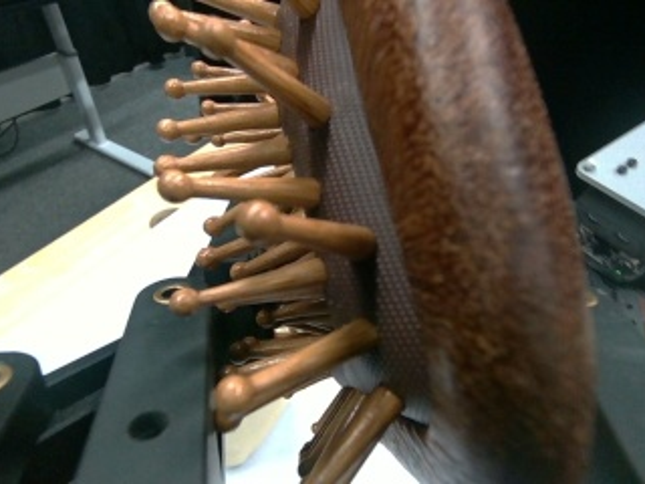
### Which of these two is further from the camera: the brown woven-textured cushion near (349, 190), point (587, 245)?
Point (587, 245).

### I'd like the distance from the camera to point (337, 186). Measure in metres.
0.072 metres.

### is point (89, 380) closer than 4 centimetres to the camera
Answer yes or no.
No.

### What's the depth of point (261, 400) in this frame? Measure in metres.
0.063 metres.

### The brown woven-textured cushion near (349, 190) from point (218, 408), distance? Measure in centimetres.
3.8 centimetres.

